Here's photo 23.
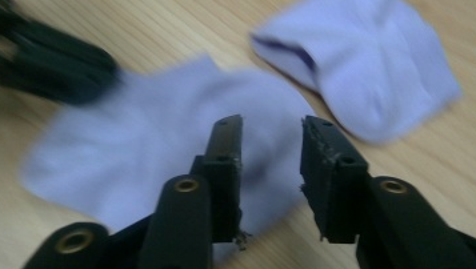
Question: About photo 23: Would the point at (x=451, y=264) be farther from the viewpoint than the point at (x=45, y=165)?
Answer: No.

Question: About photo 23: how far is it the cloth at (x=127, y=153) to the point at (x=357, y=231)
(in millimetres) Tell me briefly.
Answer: Roughly 100 millimetres in a straight line.

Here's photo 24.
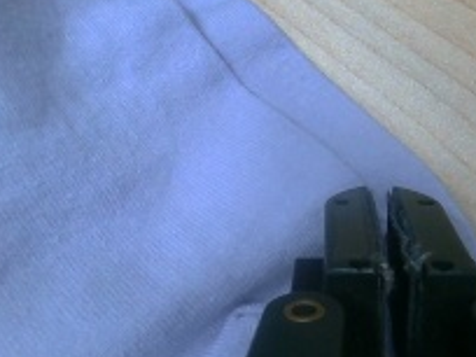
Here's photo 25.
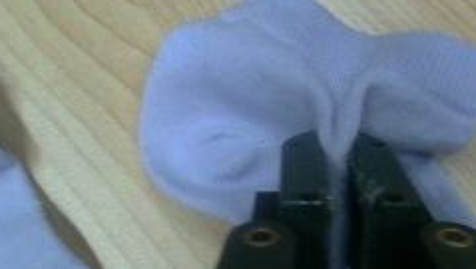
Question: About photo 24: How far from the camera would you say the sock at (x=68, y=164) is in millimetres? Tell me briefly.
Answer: Close to 107 millimetres.

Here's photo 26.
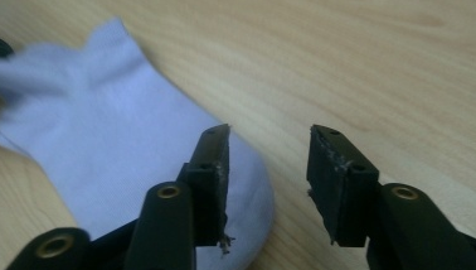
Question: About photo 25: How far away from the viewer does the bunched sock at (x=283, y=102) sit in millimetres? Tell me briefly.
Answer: 96 millimetres or so.

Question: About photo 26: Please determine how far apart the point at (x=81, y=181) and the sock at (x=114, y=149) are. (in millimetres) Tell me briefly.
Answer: approx 23 millimetres

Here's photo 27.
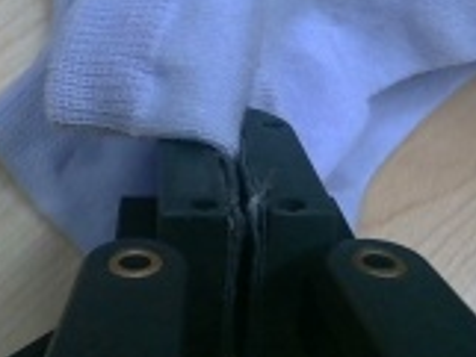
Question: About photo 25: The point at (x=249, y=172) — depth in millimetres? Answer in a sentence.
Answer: The camera is 95 millimetres from the point at (x=249, y=172).

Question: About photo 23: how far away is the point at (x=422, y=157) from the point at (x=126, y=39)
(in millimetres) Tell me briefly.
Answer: About 171 millimetres.

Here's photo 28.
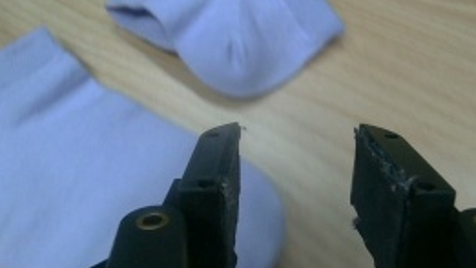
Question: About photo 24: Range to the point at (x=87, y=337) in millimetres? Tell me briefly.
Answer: 97 millimetres, roughly.

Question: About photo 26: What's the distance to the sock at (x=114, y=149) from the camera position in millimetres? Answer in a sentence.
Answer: It's 154 millimetres away.

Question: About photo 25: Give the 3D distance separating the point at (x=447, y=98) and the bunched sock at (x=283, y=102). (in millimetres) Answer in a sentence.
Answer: I get 36 millimetres.

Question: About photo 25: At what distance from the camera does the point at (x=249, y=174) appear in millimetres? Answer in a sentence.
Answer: It's about 95 millimetres away.

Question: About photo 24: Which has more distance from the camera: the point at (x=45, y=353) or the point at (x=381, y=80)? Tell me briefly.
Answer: Probably the point at (x=381, y=80).

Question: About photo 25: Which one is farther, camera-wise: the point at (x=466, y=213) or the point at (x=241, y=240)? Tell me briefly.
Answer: The point at (x=466, y=213), by depth.

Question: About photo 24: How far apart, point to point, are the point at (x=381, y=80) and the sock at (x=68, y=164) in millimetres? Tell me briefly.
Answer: Around 74 millimetres.

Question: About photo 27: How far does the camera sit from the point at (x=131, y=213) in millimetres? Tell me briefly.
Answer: 88 millimetres, roughly.

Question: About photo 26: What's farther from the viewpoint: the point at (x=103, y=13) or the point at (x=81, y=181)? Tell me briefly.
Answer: the point at (x=103, y=13)

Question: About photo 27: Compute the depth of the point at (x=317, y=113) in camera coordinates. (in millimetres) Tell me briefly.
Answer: About 125 millimetres from the camera.

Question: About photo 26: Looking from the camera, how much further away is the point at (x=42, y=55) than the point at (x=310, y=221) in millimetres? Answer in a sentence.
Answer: Depth difference is 40 millimetres.

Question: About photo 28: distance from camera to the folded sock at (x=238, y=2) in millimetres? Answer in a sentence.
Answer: The depth is 178 millimetres.

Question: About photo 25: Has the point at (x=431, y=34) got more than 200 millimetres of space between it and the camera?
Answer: No.

